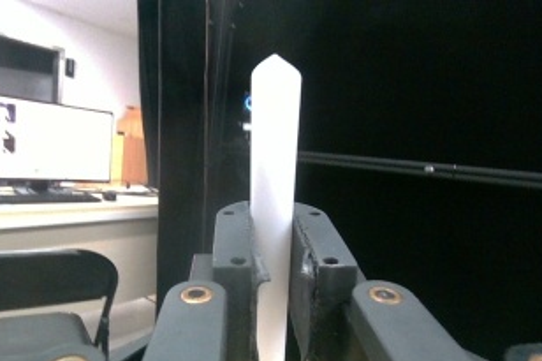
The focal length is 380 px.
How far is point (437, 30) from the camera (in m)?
1.137
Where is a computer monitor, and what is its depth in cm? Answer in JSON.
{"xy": [41, 141], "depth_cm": 171.9}
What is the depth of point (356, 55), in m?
1.325
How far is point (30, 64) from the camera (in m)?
4.123
